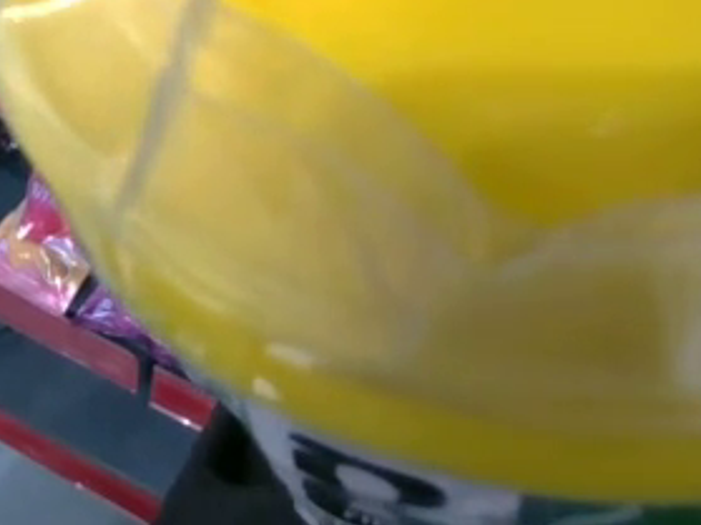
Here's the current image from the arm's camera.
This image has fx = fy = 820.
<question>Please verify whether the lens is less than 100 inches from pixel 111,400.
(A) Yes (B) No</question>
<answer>A</answer>
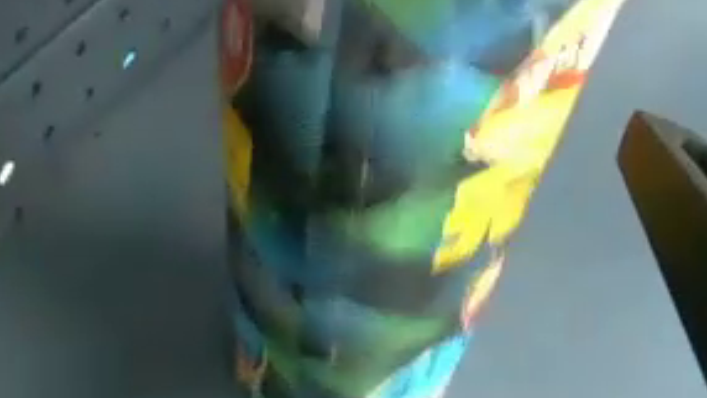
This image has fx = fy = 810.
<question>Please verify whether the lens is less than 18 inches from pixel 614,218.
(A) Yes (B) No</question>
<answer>A</answer>
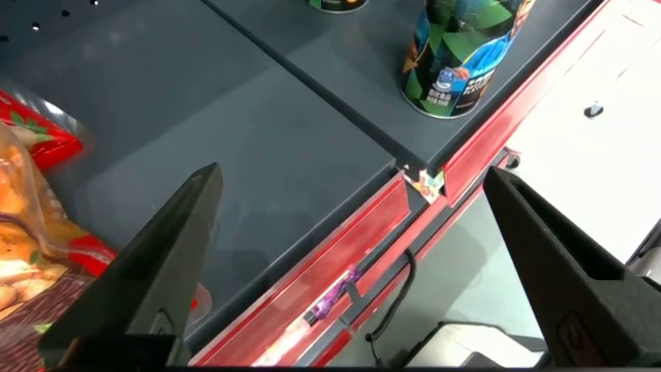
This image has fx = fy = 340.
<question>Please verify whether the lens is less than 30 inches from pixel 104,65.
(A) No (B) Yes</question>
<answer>B</answer>
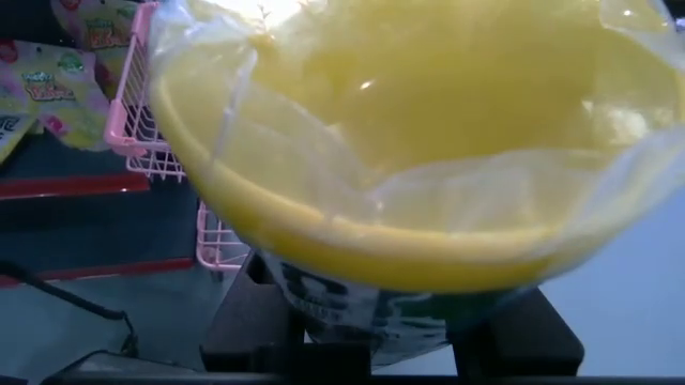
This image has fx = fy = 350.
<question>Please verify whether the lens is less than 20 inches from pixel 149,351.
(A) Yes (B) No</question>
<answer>B</answer>
